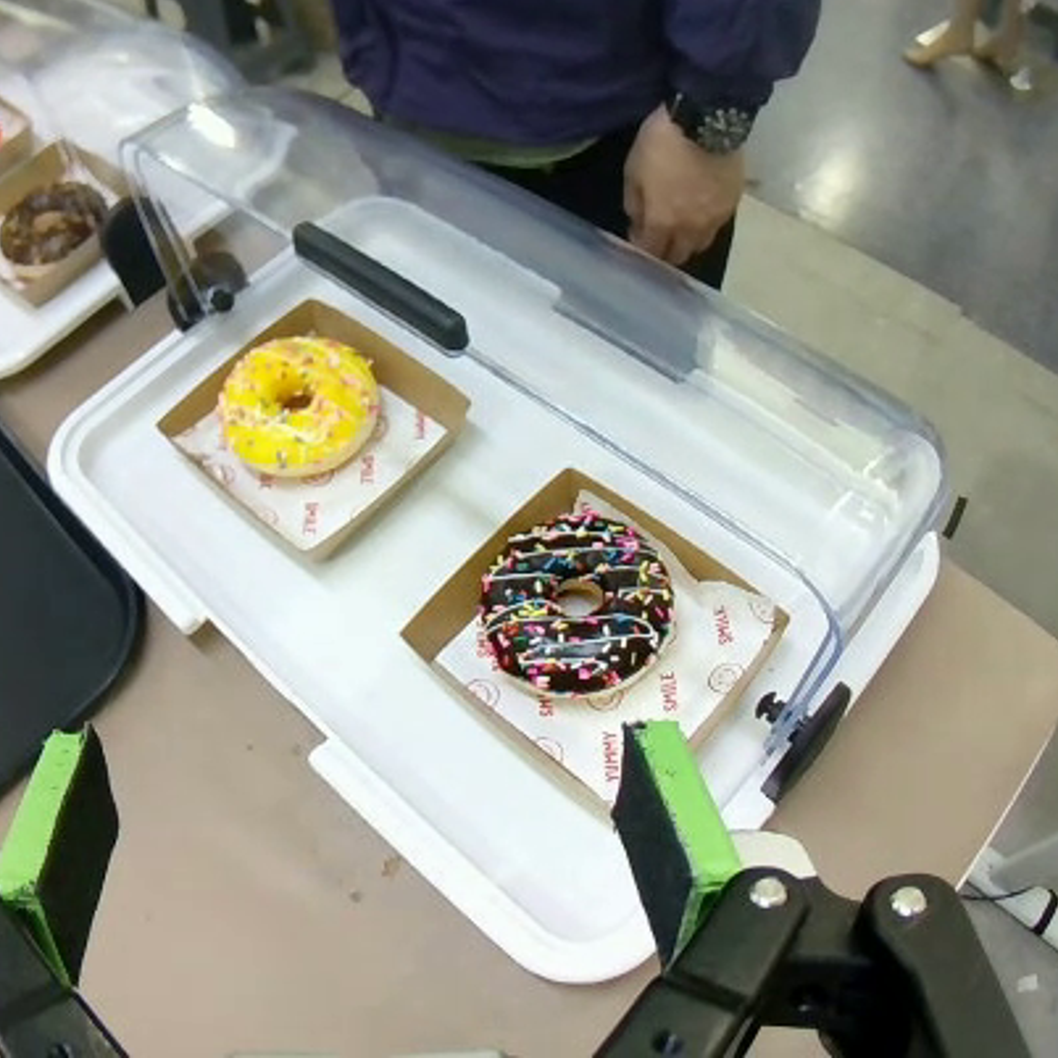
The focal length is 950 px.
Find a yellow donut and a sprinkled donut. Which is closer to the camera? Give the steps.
Yellow donut: at (298, 401), depth ≈ 55.9 cm
Sprinkled donut: at (577, 564), depth ≈ 45.3 cm
Depths: 45.3 < 55.9
Closer to the camera: sprinkled donut
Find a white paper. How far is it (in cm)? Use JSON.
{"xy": [725, 625], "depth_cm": 44.1}
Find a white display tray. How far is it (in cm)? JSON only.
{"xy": [467, 806], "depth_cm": 42.6}
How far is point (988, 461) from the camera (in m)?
1.381
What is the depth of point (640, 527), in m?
0.474
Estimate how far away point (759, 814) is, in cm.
38.3
